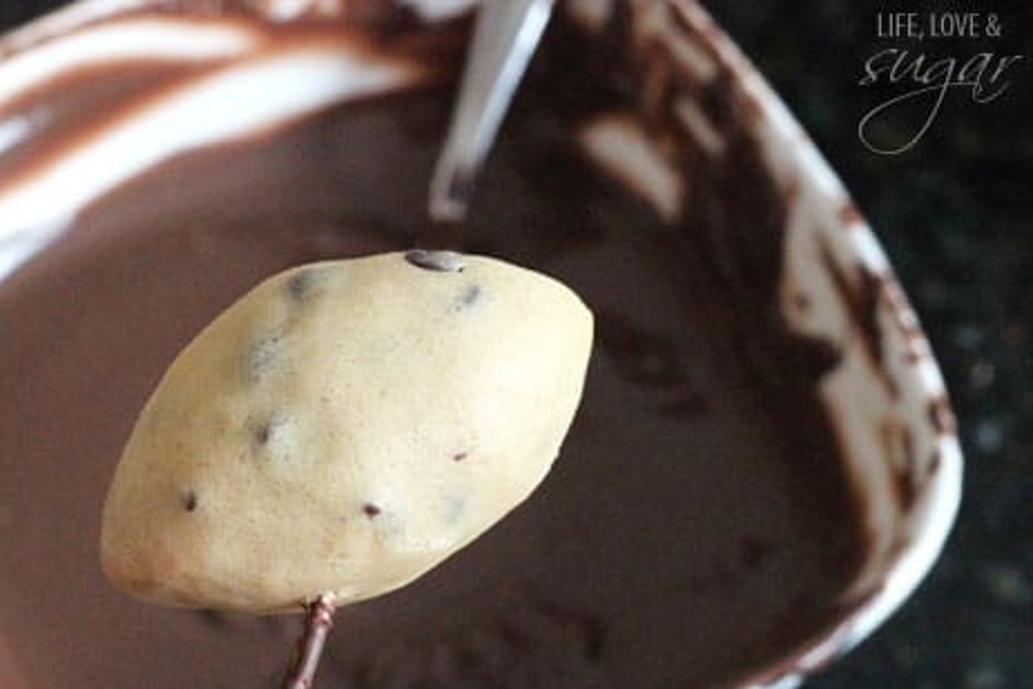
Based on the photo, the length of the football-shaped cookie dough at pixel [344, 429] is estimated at 5cm.
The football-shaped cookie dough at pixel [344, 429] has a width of 3cm.
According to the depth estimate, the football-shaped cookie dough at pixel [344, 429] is 23cm from the camera.
